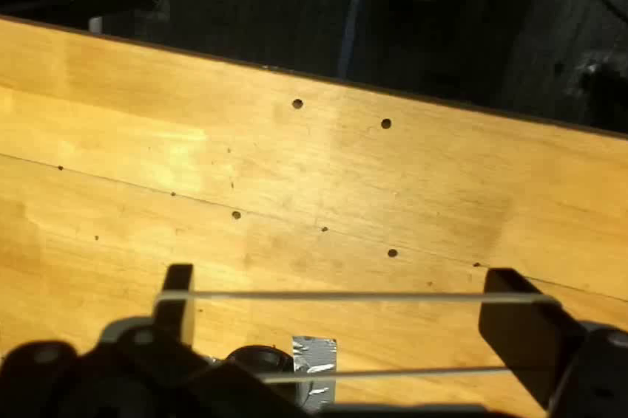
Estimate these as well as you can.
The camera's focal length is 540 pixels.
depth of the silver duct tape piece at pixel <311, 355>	61.7 cm
